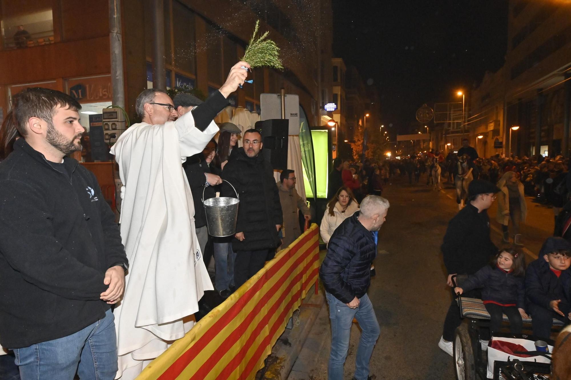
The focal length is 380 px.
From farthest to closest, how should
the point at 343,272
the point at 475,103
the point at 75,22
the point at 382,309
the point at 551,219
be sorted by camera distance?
the point at 475,103
the point at 551,219
the point at 75,22
the point at 382,309
the point at 343,272

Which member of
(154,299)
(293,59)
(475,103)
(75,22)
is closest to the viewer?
(154,299)

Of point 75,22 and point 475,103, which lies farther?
point 475,103

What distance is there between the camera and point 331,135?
1074cm

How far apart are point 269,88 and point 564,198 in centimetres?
1393

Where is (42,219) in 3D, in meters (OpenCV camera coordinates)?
(-1.15, 0.14, 1.80)

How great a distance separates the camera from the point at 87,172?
238 centimetres

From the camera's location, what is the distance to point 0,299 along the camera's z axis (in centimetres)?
181

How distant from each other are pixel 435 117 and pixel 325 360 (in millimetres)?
59796

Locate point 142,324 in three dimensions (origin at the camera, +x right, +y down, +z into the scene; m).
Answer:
(-0.88, 0.83, 2.35)

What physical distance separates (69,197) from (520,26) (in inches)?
1783

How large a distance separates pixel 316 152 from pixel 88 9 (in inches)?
299

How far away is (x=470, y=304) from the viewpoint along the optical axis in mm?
3928

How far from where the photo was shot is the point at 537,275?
3924 millimetres

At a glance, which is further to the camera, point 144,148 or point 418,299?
point 418,299

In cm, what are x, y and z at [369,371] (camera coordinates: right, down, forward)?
(86, 186, 393)

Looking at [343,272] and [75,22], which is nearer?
[343,272]

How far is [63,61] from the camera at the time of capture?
1130 cm

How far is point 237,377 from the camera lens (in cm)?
301

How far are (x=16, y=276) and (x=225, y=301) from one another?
130 centimetres

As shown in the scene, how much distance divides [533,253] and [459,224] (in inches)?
227

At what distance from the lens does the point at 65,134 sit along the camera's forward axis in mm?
2021

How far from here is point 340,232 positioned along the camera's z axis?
3.55 m
